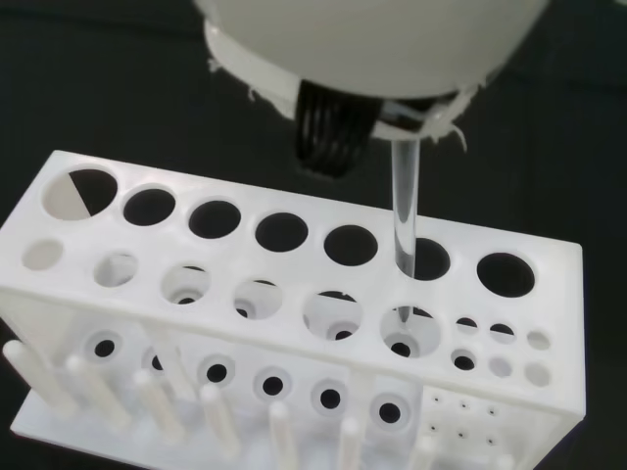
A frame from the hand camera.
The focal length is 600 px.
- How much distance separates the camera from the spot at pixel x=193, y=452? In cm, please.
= 27.3
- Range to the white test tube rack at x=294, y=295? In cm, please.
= 22.6
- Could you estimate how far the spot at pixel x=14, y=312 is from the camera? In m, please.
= 0.258
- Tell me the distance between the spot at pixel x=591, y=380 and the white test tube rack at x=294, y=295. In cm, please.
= 16.9
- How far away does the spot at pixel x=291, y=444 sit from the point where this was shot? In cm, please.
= 24.2
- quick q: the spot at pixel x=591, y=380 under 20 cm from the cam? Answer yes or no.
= no
